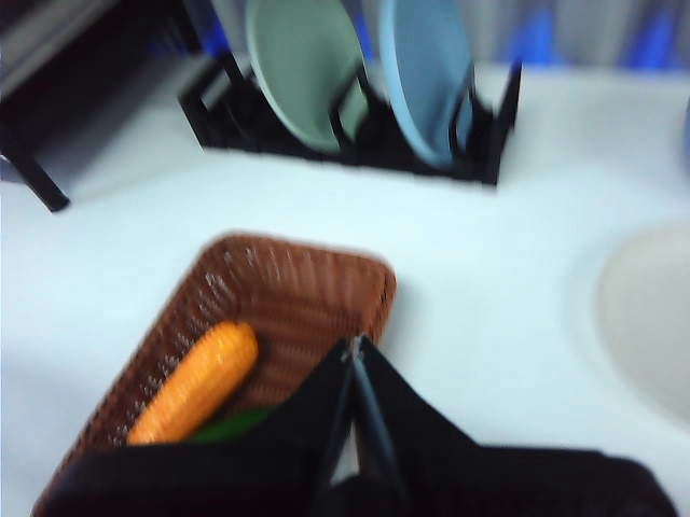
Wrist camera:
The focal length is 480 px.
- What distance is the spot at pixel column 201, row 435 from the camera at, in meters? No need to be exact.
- 0.38 m
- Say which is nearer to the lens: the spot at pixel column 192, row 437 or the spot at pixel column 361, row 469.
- the spot at pixel column 361, row 469
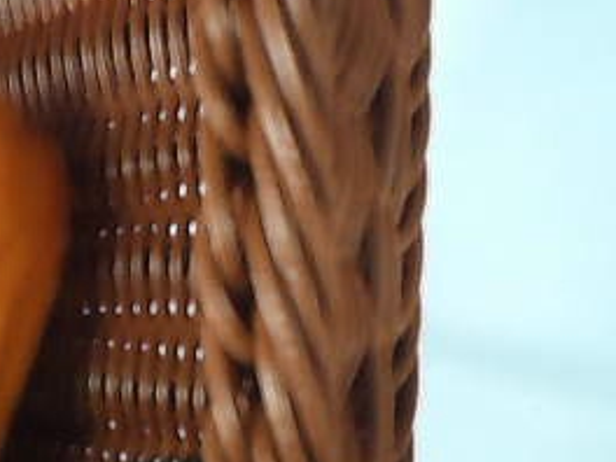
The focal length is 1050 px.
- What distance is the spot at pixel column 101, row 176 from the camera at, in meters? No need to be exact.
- 0.22 m
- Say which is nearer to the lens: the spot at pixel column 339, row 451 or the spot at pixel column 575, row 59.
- the spot at pixel column 339, row 451
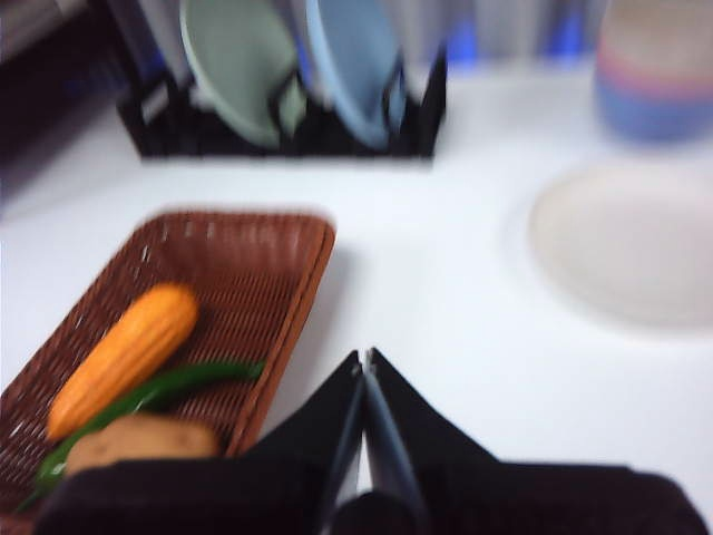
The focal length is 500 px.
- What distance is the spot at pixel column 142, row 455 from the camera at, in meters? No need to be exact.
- 0.30 m
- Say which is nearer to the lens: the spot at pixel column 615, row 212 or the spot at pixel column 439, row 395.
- the spot at pixel column 439, row 395
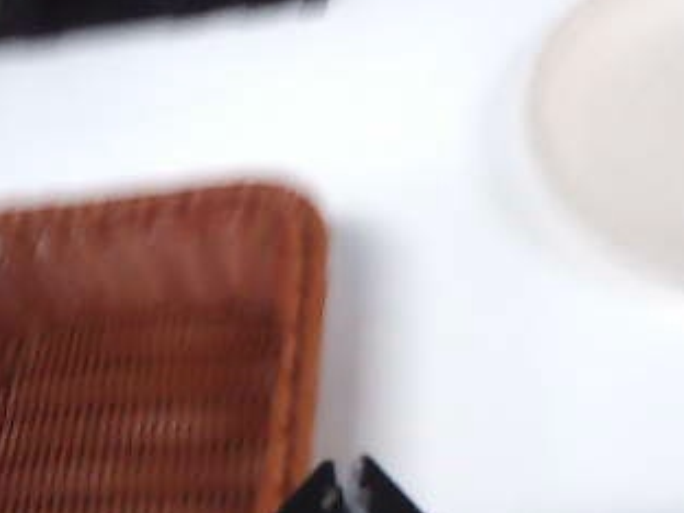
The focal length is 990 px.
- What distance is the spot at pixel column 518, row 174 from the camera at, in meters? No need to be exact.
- 0.45 m
